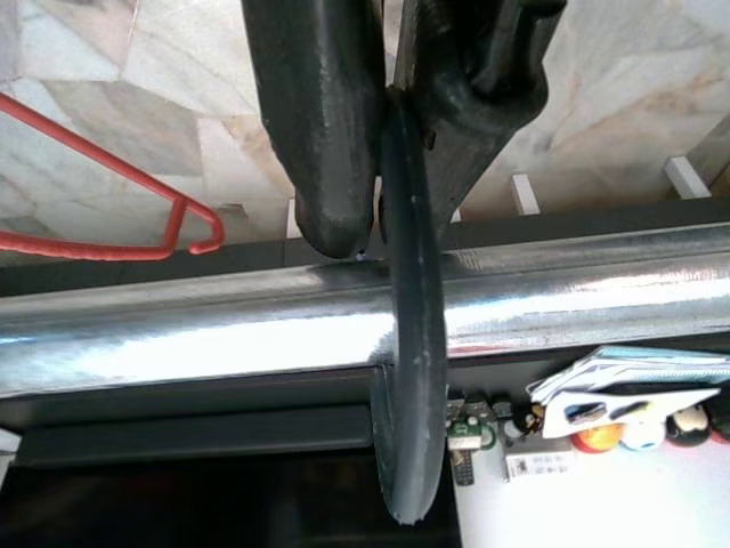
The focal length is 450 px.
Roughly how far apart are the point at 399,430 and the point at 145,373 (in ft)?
0.245

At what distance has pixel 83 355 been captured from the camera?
0.095 metres

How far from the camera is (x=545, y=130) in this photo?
110.3 centimetres

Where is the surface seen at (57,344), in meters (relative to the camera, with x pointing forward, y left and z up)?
(0.099, 0.066, -0.014)

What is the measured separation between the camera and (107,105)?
0.977 metres

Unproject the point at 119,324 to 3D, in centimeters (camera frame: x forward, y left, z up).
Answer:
(9.2, 4.9, -0.9)

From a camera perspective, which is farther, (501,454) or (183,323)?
(501,454)

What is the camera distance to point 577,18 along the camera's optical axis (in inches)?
34.55

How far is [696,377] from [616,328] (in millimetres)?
950

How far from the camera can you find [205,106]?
3.262 ft

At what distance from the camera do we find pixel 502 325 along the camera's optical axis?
89 mm

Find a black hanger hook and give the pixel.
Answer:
[408,377]

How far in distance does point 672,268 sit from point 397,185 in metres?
0.066

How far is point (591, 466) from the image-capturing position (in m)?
1.086

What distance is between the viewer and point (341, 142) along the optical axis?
62mm

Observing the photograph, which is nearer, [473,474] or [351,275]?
[351,275]

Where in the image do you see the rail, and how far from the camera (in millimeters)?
(172, 330), 99 millimeters

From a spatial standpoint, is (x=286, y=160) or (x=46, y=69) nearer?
(x=286, y=160)

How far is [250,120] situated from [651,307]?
3.456 feet
